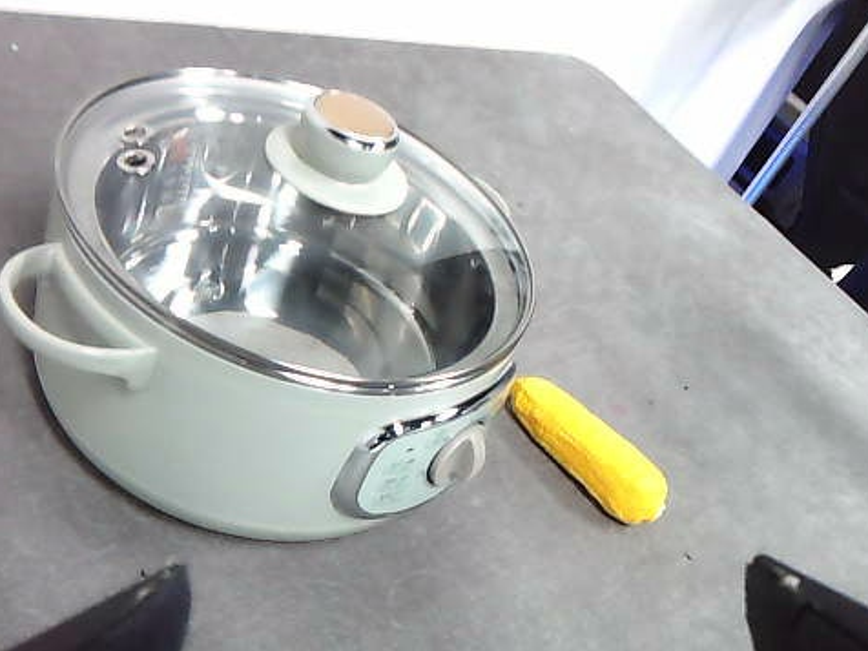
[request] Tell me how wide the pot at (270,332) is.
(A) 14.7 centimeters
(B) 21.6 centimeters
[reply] (B) 21.6 centimeters
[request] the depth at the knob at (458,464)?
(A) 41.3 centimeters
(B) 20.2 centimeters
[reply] (A) 41.3 centimeters
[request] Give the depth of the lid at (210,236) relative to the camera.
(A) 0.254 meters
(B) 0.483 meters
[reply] (B) 0.483 meters
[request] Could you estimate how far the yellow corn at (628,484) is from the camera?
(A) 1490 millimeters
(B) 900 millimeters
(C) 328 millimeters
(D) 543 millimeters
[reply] (D) 543 millimeters
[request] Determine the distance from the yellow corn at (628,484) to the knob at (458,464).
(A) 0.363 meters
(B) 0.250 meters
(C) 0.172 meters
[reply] (C) 0.172 meters
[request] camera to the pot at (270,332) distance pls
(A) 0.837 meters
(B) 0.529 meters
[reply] (B) 0.529 meters
